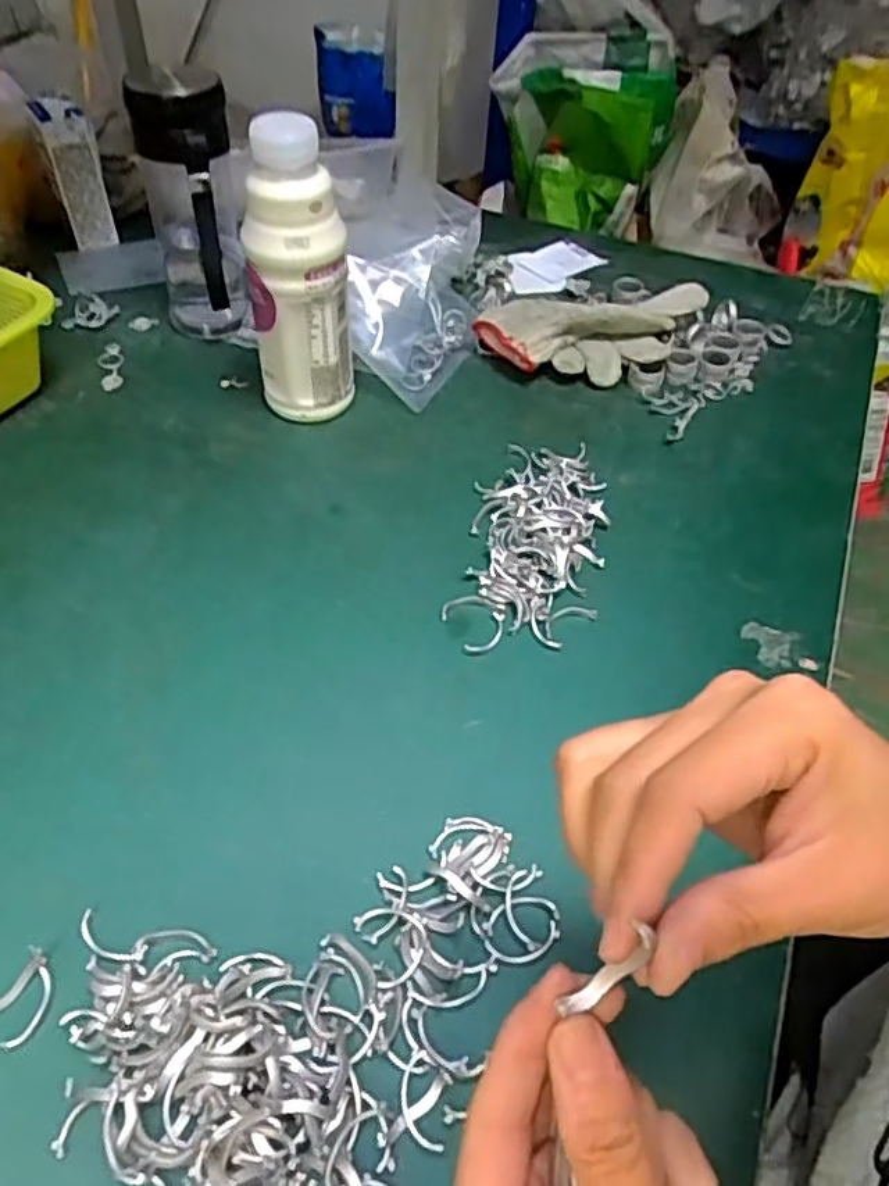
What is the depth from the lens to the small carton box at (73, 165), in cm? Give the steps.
Opposite edges: (48, 97), (104, 249)
Actual span across the view ~ 14.6 cm
Span in pixels = sqrt((104 - 48)**2 + (249 - 97)**2) = 162 px
Focal length ~ 820 px
Depth = focal length * actual span / span in pixels = 820 * 14.6 / 162 = 73.9 cm
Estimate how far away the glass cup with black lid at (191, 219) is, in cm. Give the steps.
Opposite edges: (165, 68), (223, 337)
Actual span across the view ~ 21.2 cm
Span in pixels = sqrt((223 - 165)**2 + (337 - 68)**2) = 275 px
Depth = focal length * actual span / span in pixels = 820 * 21.2 / 275 = 63.2 cm
